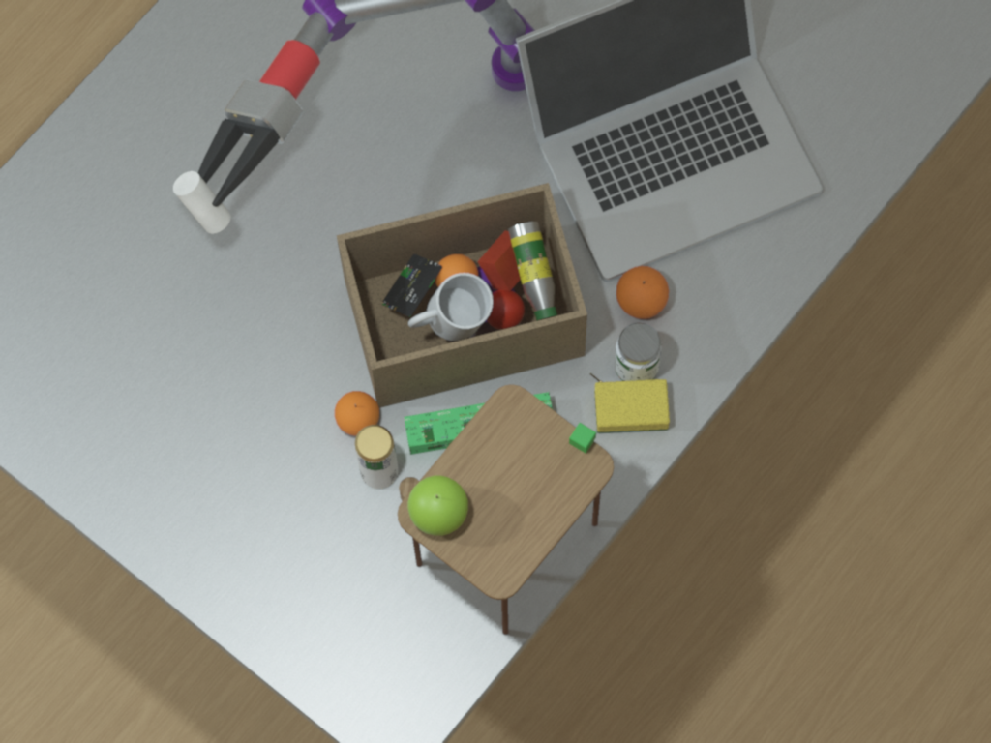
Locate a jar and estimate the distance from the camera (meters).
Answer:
(638, 353), 3.722 meters

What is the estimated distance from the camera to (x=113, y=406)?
3.81m

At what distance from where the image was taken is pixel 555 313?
3722mm

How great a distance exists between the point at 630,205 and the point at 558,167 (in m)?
0.12

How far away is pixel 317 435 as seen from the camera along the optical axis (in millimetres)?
3796

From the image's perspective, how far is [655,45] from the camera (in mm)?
3865

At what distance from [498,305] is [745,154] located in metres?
0.45

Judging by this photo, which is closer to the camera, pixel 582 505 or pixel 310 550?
pixel 582 505

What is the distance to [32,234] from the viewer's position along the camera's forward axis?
3898mm

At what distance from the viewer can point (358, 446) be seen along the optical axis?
11.974 ft

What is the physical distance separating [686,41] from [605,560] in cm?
99.6

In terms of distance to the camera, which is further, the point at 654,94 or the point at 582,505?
the point at 654,94

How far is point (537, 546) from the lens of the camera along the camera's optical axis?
136.53 inches

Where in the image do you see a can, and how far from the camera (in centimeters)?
(376,456), 364.5 centimeters

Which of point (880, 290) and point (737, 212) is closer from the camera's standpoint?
point (737, 212)

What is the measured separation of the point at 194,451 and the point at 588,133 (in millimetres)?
730

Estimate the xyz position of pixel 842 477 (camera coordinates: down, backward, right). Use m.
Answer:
(0.177, -4.531, 0.578)

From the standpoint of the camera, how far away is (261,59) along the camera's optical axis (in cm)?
398.3

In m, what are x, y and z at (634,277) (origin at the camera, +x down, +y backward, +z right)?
(-0.132, -3.796, 0.194)
